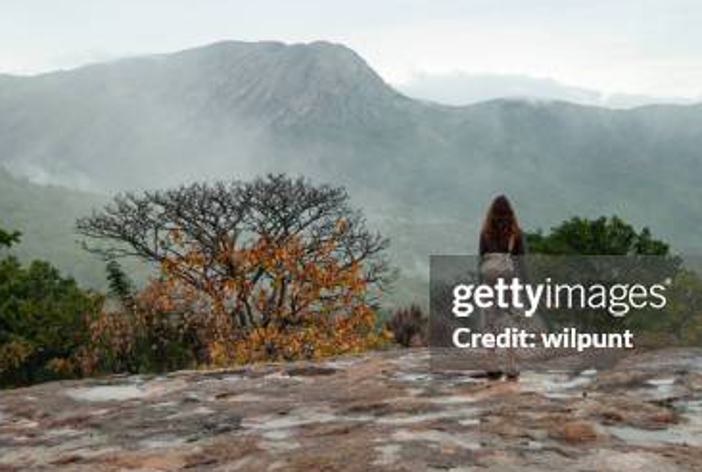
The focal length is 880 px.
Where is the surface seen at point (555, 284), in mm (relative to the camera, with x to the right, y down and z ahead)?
(5931, 1407, 26000)

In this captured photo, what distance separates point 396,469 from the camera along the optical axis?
7196 mm

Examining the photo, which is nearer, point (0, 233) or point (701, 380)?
point (701, 380)

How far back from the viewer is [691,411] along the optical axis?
378 inches

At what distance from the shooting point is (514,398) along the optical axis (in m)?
10.2

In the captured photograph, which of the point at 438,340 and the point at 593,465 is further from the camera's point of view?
the point at 438,340

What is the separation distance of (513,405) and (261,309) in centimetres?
1258

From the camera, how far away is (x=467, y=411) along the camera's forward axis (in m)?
9.46

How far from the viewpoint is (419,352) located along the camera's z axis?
1457 centimetres

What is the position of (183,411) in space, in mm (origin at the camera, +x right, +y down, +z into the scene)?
(-1964, 2044, 10394)

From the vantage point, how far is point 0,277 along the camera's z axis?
89.5 ft

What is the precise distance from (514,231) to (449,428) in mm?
3378

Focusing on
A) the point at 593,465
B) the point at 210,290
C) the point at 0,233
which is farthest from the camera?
the point at 0,233

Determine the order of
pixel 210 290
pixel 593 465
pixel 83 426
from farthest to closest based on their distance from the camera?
pixel 210 290 → pixel 83 426 → pixel 593 465

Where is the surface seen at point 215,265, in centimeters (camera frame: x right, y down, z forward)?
(-343, 75, 2237)

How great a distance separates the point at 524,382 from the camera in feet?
37.1

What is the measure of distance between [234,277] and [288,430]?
13195mm

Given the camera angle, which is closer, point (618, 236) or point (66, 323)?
point (66, 323)

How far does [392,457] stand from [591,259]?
27981 millimetres

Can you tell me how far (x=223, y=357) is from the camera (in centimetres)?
1973

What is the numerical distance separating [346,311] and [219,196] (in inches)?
197

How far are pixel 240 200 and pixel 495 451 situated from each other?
1645 centimetres

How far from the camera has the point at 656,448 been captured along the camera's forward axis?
318 inches
